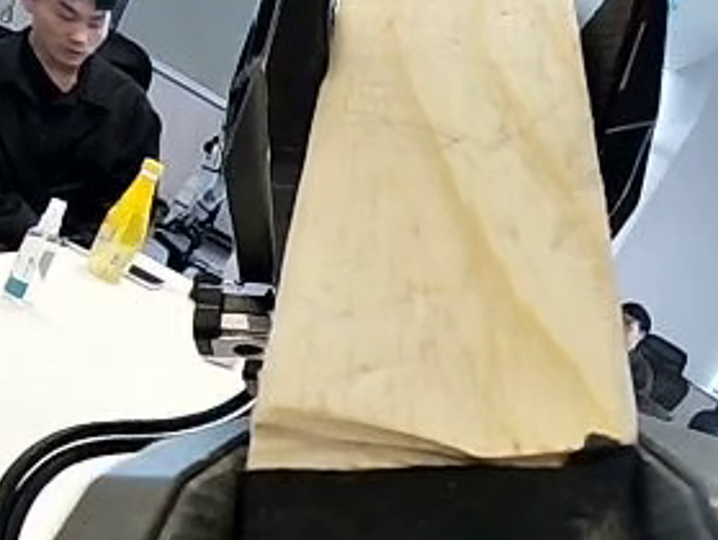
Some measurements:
1. Nearer to camera: pixel [593, 196], or pixel [39, 345]?
Pixel [593, 196].
2. Distance from camera to pixel [377, 81]: does it exceed 5 centimeters? Reply YES or NO.
YES.
3. Distance of pixel [402, 81] from camera < 5.5 centimeters? Reply YES or NO.
NO.
4. What's the camera depth reading for pixel [289, 384]?
8.4 centimeters.
5. Depth estimate for pixel [464, 42], please.
11.6 centimeters.
6. Less than 10 centimeters from the camera: is that where pixel [631, 412] is? Reply YES or NO.
YES.
